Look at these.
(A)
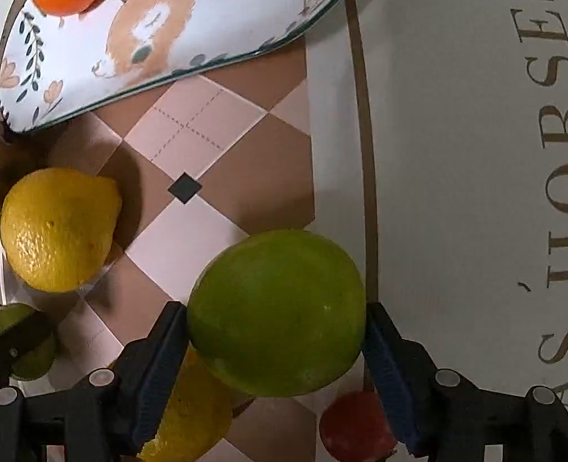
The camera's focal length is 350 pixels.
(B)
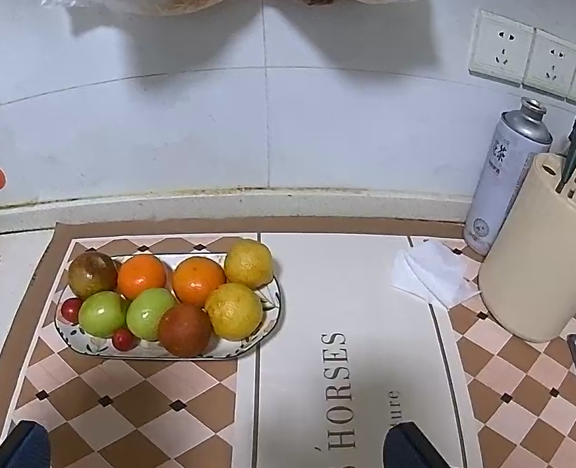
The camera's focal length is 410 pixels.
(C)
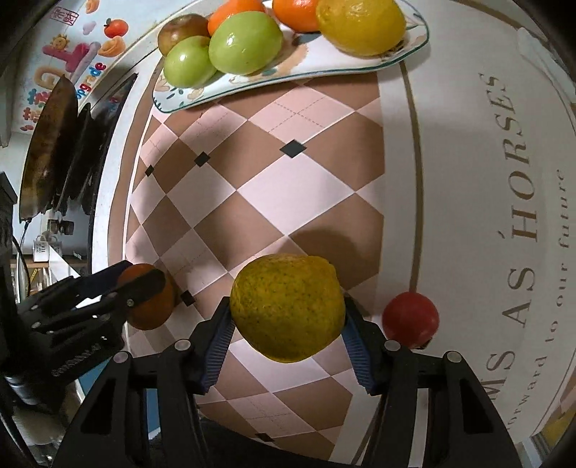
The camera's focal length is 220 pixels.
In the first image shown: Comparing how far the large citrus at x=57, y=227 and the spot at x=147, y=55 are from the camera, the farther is the spot at x=147, y=55.
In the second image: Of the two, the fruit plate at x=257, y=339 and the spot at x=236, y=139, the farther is the spot at x=236, y=139.
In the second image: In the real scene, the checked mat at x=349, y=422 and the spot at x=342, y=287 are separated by 18.1 cm, point to point.
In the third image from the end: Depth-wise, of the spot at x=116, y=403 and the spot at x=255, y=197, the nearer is the spot at x=116, y=403.
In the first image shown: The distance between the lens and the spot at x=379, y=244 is 13.1 cm.
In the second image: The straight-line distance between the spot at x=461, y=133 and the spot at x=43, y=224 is 66.5 cm.
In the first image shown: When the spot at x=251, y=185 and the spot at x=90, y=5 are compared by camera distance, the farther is the spot at x=90, y=5.
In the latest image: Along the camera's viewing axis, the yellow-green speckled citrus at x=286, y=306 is 8.3 cm out.
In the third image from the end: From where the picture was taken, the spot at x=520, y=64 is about 10.8 cm away.
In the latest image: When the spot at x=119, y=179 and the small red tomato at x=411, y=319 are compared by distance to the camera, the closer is the small red tomato at x=411, y=319.
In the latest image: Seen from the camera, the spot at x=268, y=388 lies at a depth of 14.4 cm.
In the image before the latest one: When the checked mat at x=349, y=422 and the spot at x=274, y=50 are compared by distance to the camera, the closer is the checked mat at x=349, y=422.
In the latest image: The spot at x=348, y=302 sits 10.5 cm from the camera.
